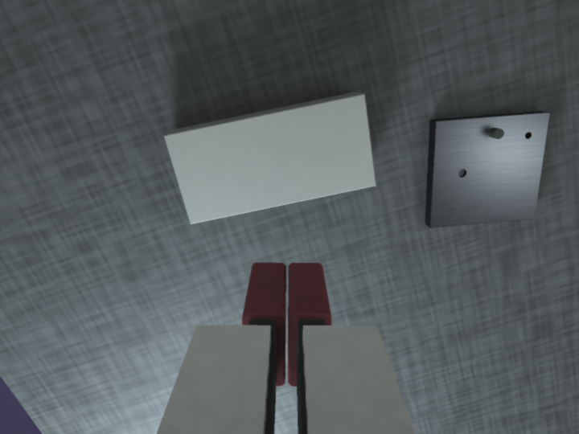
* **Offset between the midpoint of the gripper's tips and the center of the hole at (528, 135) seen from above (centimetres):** 22.2
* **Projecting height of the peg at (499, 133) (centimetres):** 0.9
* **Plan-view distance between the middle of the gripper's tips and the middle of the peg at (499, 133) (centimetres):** 19.0
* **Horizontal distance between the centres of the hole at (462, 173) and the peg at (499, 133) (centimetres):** 4.1
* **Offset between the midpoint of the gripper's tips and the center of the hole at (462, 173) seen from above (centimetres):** 16.7
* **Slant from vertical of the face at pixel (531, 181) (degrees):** 90
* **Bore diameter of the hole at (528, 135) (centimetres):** 0.6
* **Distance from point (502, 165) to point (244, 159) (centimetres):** 22.6
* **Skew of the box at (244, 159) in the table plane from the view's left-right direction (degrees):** 11
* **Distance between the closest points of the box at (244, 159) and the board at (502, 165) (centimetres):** 5.7
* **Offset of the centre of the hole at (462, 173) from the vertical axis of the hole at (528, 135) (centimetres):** 6.3
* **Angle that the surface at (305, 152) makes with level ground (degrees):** 0
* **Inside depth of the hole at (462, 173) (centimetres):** 0.4
